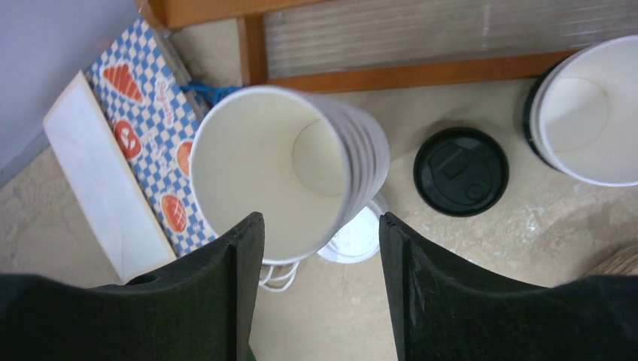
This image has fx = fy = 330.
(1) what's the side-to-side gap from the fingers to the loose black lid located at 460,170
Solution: 13.1 cm to the right.
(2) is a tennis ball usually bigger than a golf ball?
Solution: yes, a tennis ball is quite a bit bigger than a golf ball.
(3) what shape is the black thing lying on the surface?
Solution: it's round, like a disc.
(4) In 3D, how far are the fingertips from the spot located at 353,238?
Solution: 20.4 cm.
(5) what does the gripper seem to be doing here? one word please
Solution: grasping
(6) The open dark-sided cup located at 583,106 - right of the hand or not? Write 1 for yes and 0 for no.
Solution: 1
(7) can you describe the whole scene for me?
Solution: a dark two-fingered gripper is reaching over a pale, speckled surface toward some nested white cups. there's a black lid and another open cup to the right, and a blue and white patterned item with a plain white piece beside it on the left. a wood-coloured frame runs along the top.
